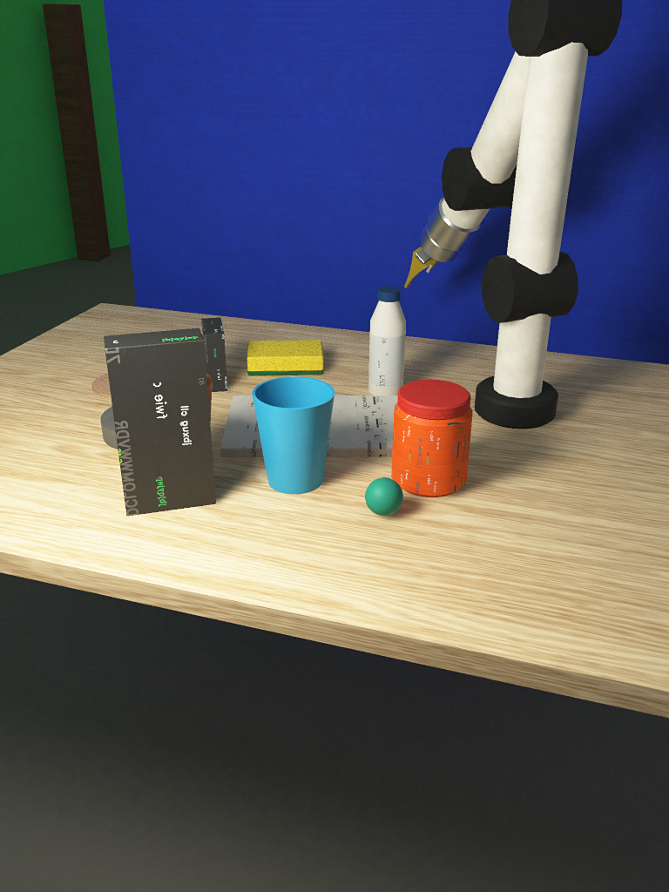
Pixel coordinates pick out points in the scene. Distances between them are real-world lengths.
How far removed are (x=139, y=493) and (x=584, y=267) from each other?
868mm

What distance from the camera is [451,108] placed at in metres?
1.314

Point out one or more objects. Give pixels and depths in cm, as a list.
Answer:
- box (161,419): 81.9 cm

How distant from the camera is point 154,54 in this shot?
4.665ft

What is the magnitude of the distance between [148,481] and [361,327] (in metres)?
0.766

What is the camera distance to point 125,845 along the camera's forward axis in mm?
1195

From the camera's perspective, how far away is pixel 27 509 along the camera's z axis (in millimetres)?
869

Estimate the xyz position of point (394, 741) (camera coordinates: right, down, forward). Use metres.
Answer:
(0.099, 0.492, 1.370)

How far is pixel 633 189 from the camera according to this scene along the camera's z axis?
128.4cm

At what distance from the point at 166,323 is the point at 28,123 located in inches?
115.55

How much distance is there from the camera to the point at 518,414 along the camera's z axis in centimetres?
103.4

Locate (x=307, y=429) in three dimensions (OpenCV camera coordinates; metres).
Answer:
(-0.028, -0.017, 0.856)

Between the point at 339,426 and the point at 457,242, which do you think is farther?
the point at 457,242

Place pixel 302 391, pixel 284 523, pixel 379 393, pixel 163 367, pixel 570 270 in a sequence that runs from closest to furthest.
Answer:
pixel 163 367 → pixel 284 523 → pixel 302 391 → pixel 570 270 → pixel 379 393

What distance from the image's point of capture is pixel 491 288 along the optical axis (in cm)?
101.3

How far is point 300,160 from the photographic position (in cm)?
142.5

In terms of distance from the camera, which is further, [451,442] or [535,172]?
[535,172]

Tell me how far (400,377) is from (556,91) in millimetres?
407
